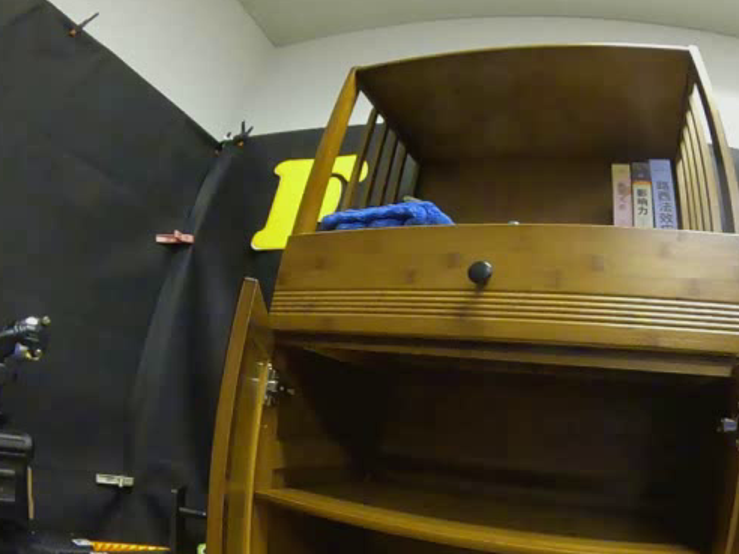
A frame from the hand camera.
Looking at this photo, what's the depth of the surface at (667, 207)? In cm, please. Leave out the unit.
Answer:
65.0
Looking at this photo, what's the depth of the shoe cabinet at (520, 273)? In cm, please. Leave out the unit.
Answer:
49.0
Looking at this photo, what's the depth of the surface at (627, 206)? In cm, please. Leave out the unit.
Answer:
69.4
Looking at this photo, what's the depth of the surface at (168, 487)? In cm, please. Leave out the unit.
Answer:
101.5
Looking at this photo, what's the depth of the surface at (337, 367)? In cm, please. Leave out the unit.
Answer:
74.8
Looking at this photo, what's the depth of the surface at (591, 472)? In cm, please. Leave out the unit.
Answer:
66.1
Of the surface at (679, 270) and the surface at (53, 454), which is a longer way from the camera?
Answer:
surface at (53, 454)
